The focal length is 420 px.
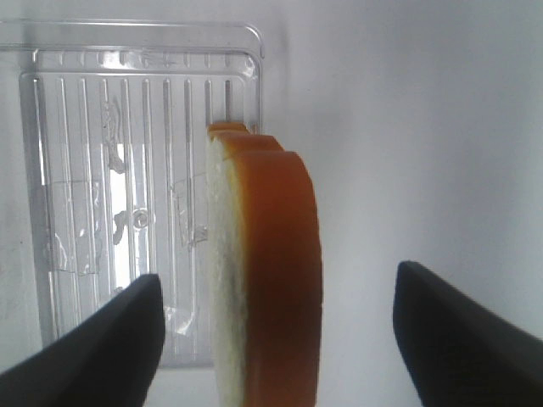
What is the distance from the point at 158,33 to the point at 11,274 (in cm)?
15.7

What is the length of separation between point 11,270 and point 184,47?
0.157 metres

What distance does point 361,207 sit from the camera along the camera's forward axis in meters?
0.247

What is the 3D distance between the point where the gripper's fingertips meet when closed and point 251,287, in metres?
0.012

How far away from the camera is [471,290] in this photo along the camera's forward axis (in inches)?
10.29

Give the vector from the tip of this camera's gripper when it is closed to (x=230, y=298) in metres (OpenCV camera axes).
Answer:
(-0.013, 0.004, 0.015)

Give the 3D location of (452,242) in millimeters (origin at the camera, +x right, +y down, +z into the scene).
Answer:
(108, 33, 255)

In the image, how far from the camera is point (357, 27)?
230mm

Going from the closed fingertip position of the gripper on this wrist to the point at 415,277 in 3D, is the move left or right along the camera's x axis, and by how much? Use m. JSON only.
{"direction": "right", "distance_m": 0.036}

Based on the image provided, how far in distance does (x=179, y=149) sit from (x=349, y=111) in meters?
0.097

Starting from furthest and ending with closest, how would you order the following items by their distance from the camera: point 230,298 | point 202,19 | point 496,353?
point 202,19 → point 230,298 → point 496,353

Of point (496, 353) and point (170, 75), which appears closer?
point (496, 353)

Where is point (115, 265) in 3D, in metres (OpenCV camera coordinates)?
(-0.089, 0.044, 0.243)

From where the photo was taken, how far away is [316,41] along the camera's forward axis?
0.230 meters

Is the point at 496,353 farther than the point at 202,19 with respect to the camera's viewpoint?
No

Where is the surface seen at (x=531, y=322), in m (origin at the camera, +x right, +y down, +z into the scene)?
(0.163, 0.084, 0.268)

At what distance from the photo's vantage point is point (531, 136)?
0.247 metres

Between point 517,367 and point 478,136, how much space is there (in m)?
0.201

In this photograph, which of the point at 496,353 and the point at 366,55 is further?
the point at 366,55

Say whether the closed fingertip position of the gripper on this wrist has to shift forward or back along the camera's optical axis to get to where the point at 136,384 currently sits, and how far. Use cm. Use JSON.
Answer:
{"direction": "back", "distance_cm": 2.1}

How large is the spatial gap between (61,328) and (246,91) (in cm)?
17.3

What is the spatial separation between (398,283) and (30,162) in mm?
204

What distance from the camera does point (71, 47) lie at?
22.2 centimetres

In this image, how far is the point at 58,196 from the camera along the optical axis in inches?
9.22

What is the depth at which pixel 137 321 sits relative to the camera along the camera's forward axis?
99mm

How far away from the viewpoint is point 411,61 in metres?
0.235

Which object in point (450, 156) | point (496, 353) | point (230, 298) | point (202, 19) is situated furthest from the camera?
point (450, 156)
